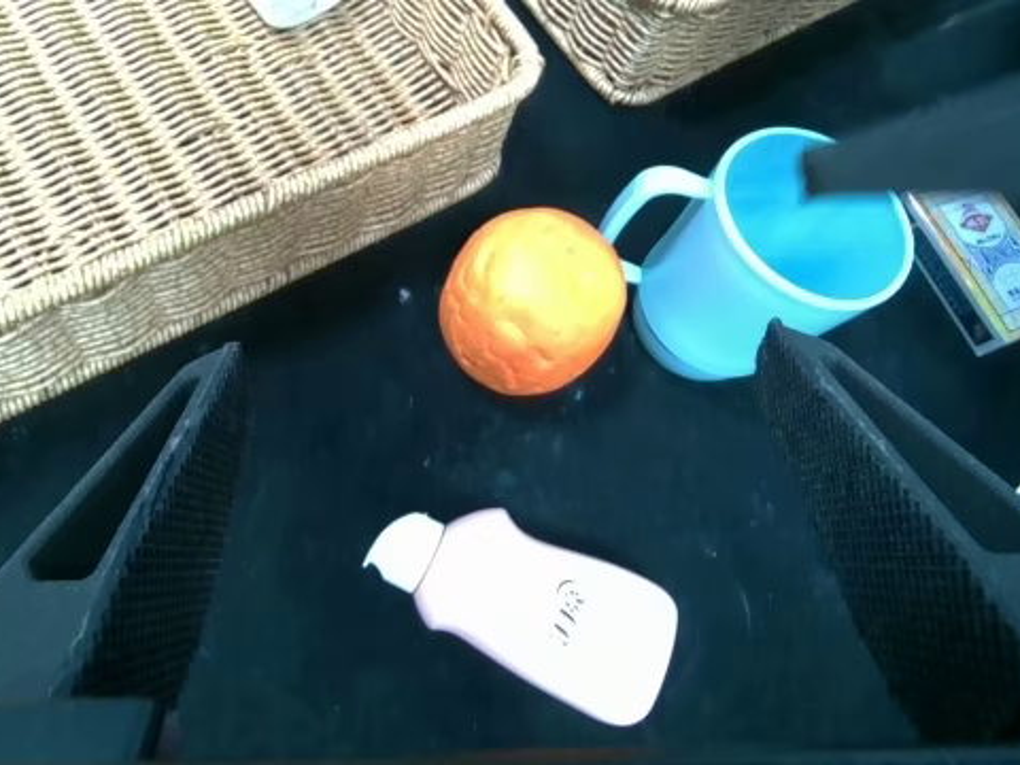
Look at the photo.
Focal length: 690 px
width of the bottle in scene - 5 cm.
the bottle max extent - 11 cm.
real distance the bottle at pixel x=557, y=613 to the light blue cup at pixel x=719, y=266 - 14 cm.
the light blue cup depth from viewpoint - 25 cm.
